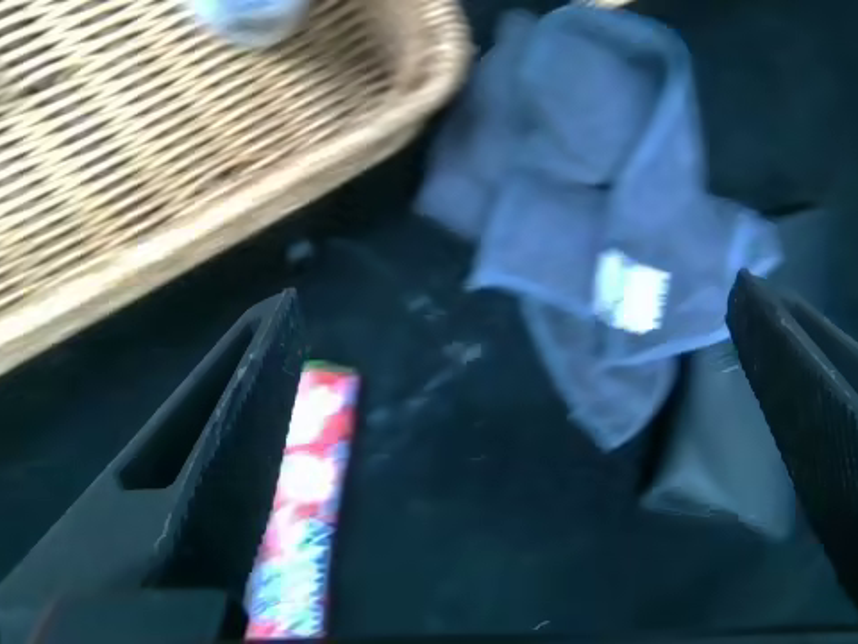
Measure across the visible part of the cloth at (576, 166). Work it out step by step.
True size: about 16.5 cm
Edges: (487, 54), (715, 341)
Size in pixels = sqrt((715 - 487)^2 + (341 - 54)^2) = 367 px
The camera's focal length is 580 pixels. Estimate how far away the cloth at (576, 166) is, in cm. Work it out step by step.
Distance = focal length * true size / size in pixels = 580 * 16.5 / 367 = 26.1 cm
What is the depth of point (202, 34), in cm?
23.1
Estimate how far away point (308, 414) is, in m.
0.239
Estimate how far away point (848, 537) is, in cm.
8.5
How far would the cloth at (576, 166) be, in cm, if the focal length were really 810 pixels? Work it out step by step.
Distance = focal length * true size / size in pixels = 810 * 16.5 / 367 = 36.4 cm
